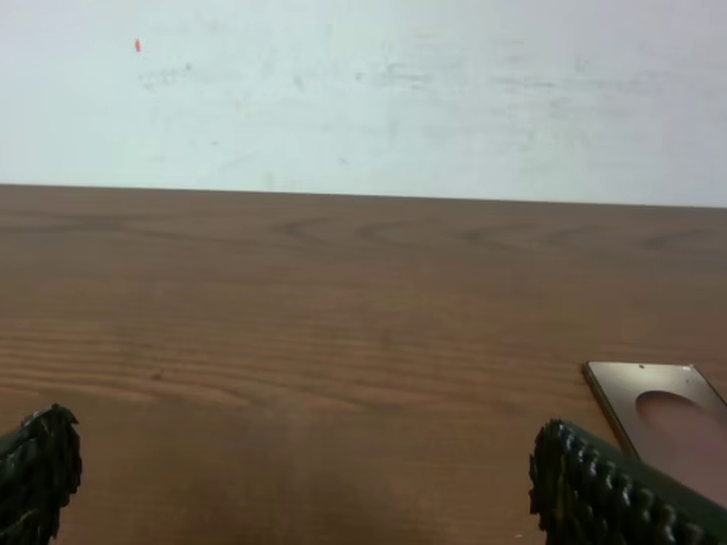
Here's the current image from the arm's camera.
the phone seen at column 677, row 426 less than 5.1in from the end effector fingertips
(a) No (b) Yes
a
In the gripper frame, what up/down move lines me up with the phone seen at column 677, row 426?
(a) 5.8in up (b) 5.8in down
b
